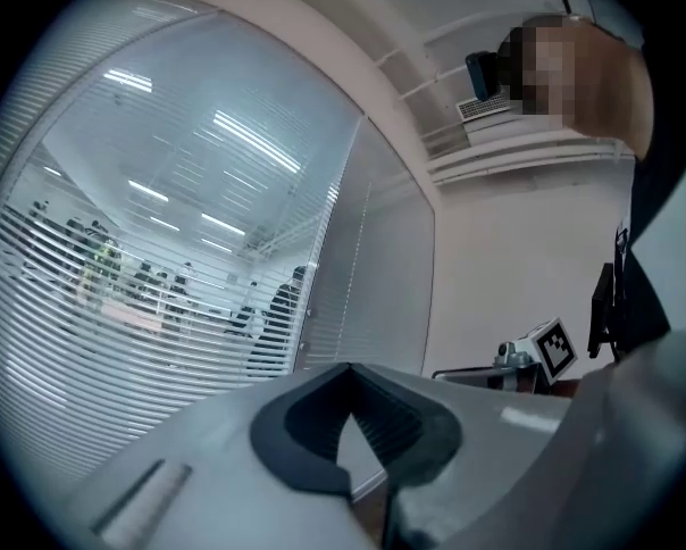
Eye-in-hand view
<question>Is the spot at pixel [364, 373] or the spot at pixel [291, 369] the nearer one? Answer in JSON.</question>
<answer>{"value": "spot at pixel [364, 373]"}</answer>
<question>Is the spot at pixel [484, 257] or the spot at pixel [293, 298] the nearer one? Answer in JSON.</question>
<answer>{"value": "spot at pixel [293, 298]"}</answer>
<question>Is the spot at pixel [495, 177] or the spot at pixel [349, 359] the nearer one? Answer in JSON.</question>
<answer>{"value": "spot at pixel [349, 359]"}</answer>
